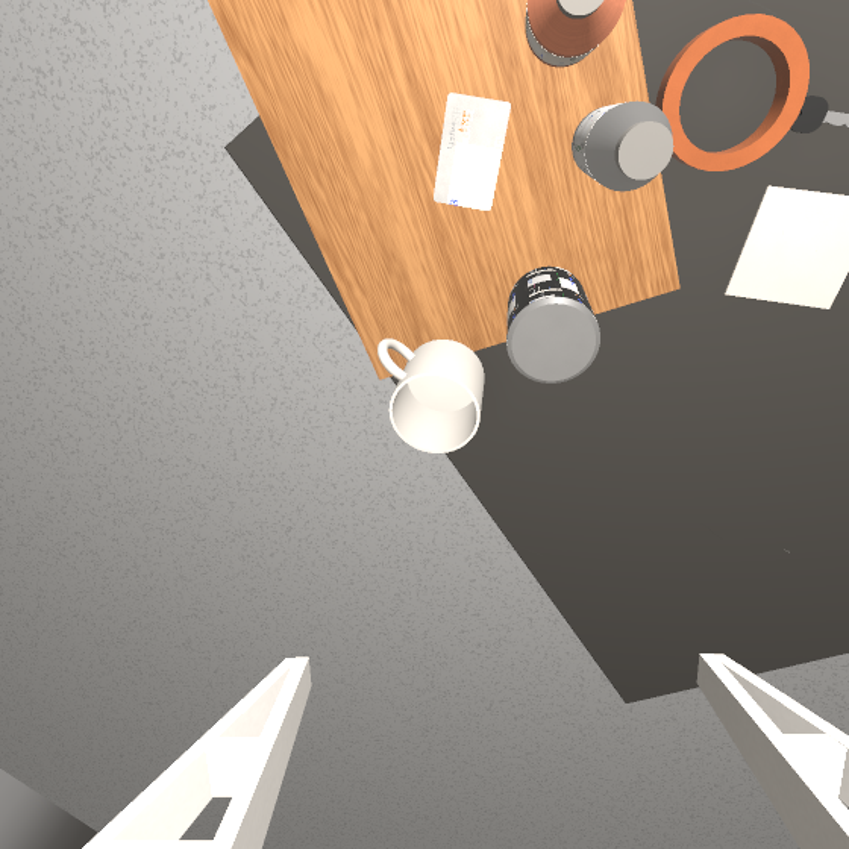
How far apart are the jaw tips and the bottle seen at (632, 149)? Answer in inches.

12.2in

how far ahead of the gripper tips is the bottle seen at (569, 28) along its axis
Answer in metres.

0.294m

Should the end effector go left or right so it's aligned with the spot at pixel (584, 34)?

Right

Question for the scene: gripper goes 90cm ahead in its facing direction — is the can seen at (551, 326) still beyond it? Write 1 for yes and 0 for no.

0

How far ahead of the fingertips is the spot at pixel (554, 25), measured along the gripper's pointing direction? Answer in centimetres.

29.7cm

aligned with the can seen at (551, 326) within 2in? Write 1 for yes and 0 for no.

0

